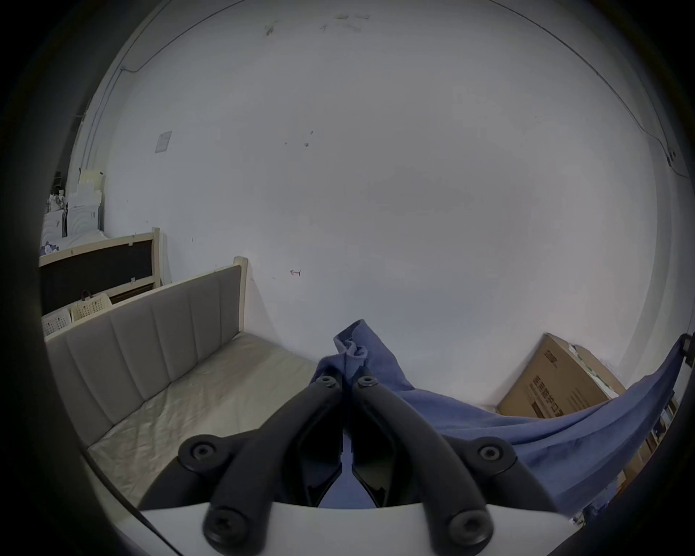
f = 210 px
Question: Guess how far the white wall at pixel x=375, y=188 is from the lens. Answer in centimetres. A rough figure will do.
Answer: Roughly 71 cm from the viewpoint.

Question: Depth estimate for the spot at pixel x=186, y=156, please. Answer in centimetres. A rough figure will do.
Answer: It's about 86 cm away.

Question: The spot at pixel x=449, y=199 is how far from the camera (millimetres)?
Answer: Estimated at 658 mm.

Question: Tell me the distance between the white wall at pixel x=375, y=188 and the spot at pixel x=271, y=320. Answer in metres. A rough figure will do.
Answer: 0.77 m or so.

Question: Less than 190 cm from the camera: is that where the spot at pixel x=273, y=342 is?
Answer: yep

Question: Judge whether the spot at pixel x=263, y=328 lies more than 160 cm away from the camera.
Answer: nope

